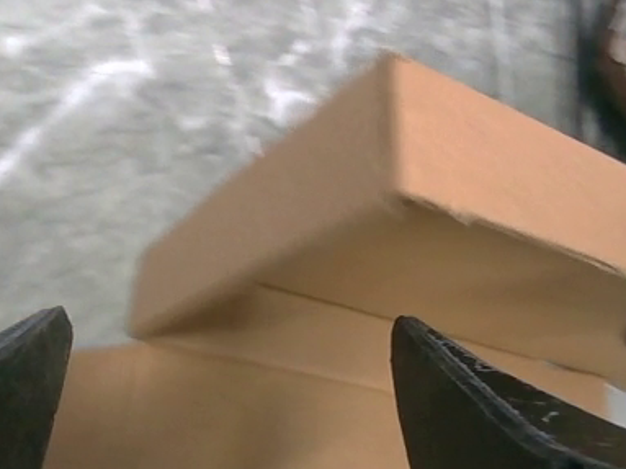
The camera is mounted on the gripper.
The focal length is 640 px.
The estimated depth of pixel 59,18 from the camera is 0.225 m.
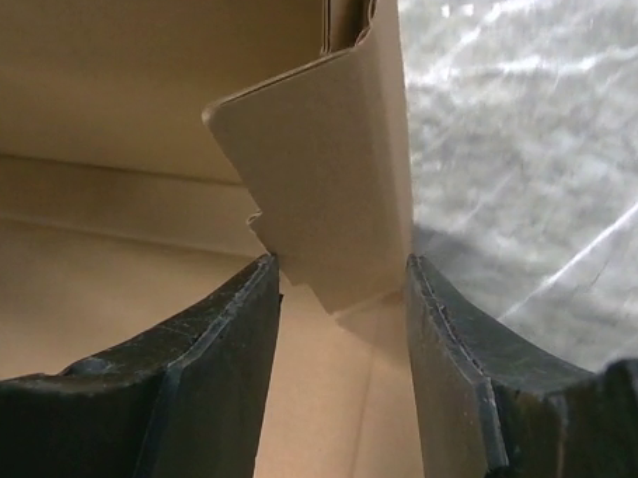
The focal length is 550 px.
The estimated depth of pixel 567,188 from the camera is 0.217 m.
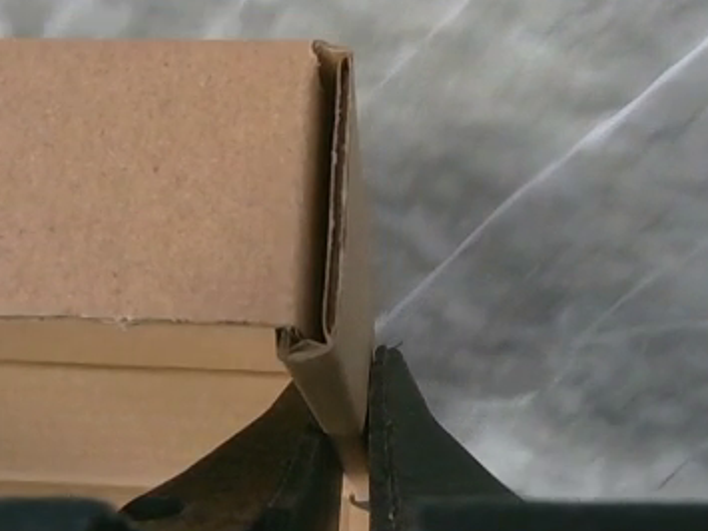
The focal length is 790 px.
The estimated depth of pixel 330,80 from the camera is 0.077 m.
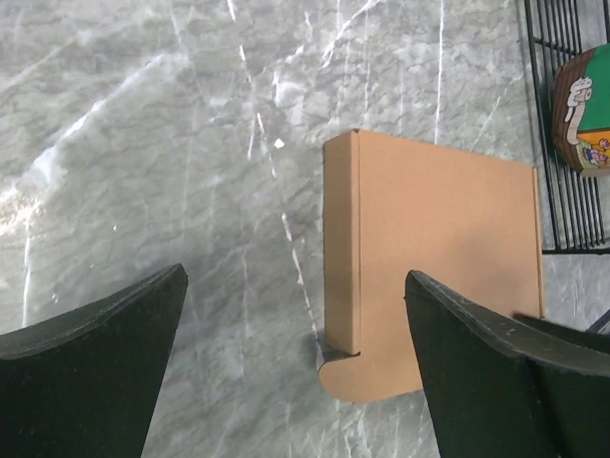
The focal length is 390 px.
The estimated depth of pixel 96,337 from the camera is 0.088 m.
